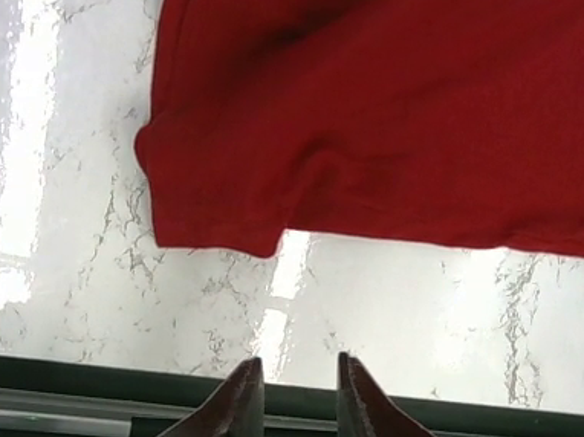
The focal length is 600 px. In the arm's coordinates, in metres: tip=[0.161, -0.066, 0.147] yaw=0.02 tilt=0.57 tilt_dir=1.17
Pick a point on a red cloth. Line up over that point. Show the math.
Red cloth: pixel (564, 89)
Where the gripper would land: (226, 237)
Gap right in the image ≈ 0.171 m
Gap up in the image ≈ 0.060 m
Image right, in the arm's axes = (cos(yaw), sin(yaw)) = (cos(0.02), sin(0.02)) = (1.000, 0.020)
Image up, in the arm's axes = (-sin(yaw), cos(yaw)) = (-0.020, 1.000)
Move = gap right × image right + gap up × image up = 0.171 × (1.000, 0.020) + 0.060 × (-0.020, 1.000) = (0.170, 0.063) m
Goal = tip + move = (0.161, -0.066) + (0.170, 0.063) = (0.331, -0.003) m
Distance to move = √(0.170² + 0.063²) = 0.181 m
Lined up before the move (within 0.02 m)? 0.181 ≥ 0.02, so no
